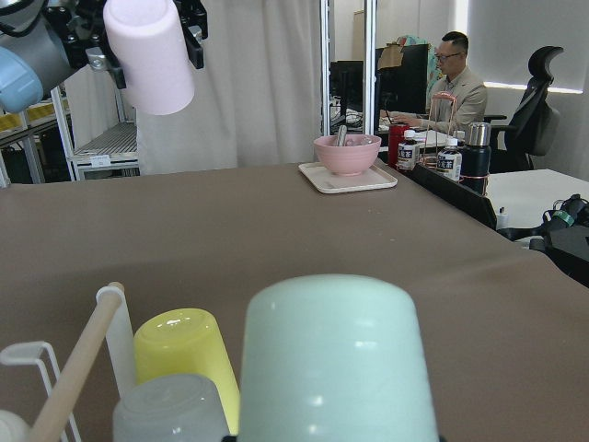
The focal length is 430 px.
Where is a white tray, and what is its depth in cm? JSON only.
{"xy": [375, 179], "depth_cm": 118.3}
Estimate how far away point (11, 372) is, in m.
0.499
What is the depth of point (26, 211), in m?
1.075
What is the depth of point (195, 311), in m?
0.307
